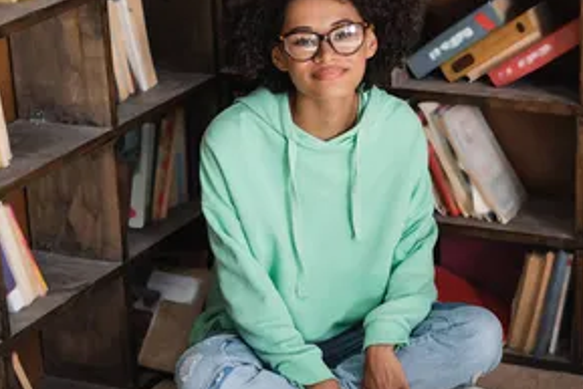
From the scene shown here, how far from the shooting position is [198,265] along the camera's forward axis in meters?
3.71

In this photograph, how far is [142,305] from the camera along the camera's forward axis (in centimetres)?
358

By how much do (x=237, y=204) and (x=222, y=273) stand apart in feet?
0.44

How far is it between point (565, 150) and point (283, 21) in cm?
80

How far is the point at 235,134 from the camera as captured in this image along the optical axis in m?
3.12

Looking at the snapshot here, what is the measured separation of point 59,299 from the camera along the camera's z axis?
125 inches

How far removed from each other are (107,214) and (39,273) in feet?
0.68

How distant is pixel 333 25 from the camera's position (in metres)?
3.01

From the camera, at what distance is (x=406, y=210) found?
3.20 m

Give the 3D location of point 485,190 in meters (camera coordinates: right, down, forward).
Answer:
(0.40, -0.01, 3.43)

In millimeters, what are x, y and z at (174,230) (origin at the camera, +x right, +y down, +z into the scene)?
(-252, 78, 3544)

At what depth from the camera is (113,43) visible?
3330 millimetres

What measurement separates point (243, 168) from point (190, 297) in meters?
0.51

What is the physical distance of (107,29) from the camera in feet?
10.5

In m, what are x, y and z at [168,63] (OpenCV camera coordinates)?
(-0.27, -0.29, 3.67)

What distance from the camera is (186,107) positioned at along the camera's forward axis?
3661mm

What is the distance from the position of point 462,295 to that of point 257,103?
0.70 meters

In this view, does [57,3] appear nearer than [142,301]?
Yes

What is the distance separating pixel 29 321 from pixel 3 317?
0.09 metres

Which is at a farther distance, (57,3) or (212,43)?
(212,43)
